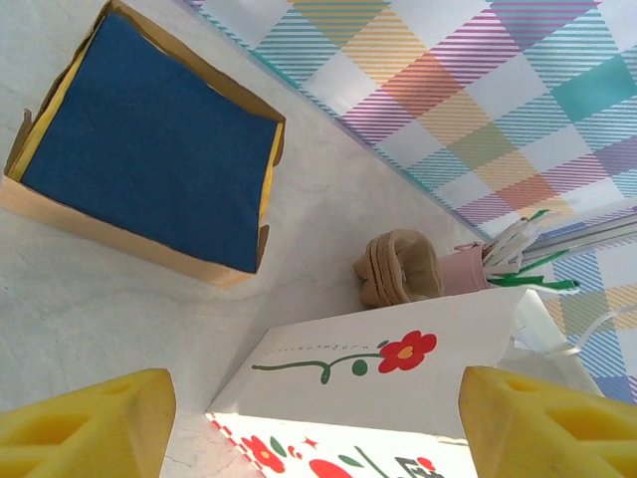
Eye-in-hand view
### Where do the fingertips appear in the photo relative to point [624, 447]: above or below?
above

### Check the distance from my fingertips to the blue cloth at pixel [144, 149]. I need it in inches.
12.8 inches

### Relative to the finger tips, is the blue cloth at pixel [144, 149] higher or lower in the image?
higher

